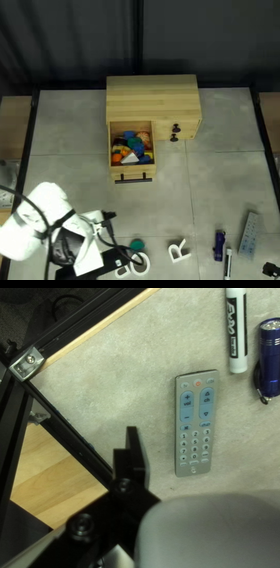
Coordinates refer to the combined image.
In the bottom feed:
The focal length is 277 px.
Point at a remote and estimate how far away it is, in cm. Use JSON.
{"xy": [196, 423], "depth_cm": 33.5}
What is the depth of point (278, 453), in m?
0.416
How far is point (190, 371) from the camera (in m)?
0.318
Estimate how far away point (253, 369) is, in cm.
32.6
